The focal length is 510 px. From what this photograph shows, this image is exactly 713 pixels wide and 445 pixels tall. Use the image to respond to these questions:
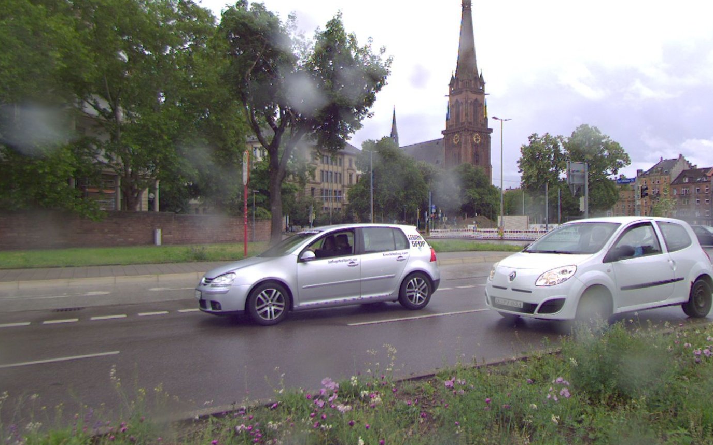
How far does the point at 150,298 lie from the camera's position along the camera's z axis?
1054 centimetres

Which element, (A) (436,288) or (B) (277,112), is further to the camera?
(B) (277,112)

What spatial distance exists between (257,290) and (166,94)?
3602 centimetres

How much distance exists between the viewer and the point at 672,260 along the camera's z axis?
7.13 m

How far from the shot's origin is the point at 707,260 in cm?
749

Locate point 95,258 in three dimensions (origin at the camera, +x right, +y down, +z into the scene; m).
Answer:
(-7.89, 1.05, 15.80)

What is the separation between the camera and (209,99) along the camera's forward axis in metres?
36.4

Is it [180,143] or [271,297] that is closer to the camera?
[271,297]

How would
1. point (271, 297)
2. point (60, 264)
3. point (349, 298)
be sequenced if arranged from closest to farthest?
1. point (271, 297)
2. point (349, 298)
3. point (60, 264)

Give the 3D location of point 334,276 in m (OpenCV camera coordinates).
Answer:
(-0.34, 0.81, 8.01)

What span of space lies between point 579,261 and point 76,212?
30.7 meters

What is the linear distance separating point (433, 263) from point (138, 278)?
828 cm

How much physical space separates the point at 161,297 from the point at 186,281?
2.68 m

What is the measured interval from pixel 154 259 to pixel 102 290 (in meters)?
4.78

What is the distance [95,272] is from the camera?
1345cm

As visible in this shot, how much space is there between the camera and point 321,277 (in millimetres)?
7950

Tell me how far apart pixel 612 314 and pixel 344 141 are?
62.0ft

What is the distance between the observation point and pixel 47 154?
2721 cm

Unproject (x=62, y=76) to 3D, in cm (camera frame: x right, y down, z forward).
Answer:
(-2034, -973, 3600)

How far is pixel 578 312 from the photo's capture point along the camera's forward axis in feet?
22.3

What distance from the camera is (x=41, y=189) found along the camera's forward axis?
99.5 feet

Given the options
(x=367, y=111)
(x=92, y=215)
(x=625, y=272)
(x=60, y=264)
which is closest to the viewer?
(x=625, y=272)
